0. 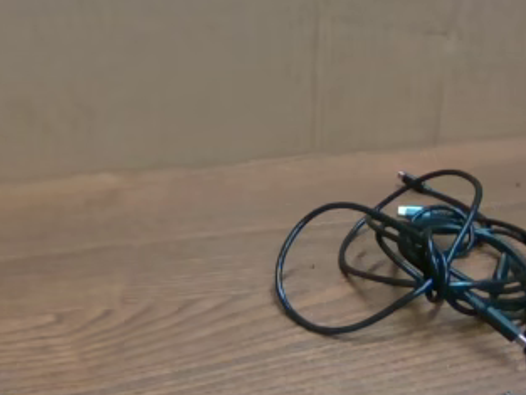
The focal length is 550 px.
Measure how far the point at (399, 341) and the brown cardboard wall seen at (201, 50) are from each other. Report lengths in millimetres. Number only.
365
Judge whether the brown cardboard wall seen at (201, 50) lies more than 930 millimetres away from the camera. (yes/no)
No.
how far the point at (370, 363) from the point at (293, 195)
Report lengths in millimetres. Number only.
235
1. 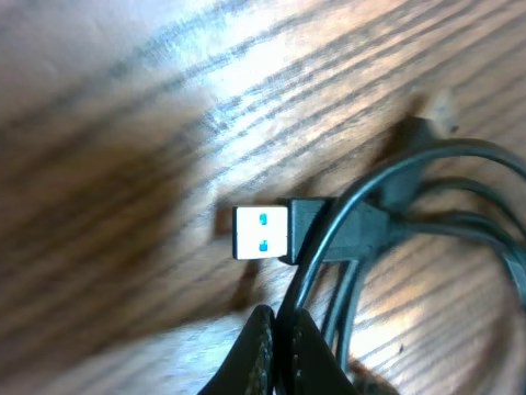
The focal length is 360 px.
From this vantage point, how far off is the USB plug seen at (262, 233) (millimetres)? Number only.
91
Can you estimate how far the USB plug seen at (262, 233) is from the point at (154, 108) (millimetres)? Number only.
40
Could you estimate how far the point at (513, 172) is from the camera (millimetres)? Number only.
131
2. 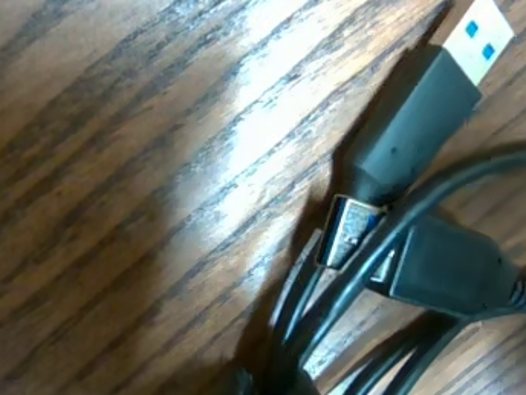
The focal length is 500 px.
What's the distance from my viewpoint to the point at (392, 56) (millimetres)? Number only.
90
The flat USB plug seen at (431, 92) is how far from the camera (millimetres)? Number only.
87
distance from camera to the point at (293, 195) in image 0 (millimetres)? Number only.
541
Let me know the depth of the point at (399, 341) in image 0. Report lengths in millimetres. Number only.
350
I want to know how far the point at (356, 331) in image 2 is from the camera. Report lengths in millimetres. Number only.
102
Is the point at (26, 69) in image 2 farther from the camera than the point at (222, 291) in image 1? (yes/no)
No.
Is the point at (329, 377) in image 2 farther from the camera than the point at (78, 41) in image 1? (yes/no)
Yes.
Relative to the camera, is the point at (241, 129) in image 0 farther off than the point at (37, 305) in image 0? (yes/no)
Yes.
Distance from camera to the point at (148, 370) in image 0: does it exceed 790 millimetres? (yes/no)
No.
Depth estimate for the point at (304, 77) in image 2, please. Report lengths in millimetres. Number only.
86
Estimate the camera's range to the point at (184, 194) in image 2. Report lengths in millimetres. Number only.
84
